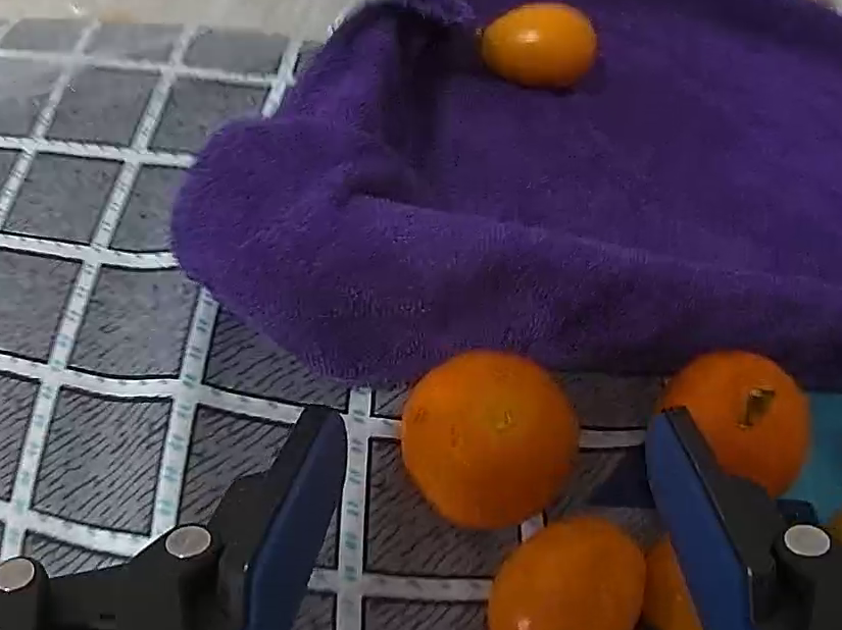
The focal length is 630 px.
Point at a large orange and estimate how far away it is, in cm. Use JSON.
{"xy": [489, 437], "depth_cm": 12.4}
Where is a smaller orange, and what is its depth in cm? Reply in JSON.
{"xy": [566, 581], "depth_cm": 11.0}
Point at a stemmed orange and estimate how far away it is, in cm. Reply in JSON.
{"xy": [741, 421], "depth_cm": 13.1}
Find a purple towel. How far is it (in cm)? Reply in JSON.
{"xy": [660, 214], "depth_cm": 20.2}
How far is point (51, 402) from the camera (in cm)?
12.8
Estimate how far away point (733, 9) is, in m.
0.286
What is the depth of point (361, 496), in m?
0.136
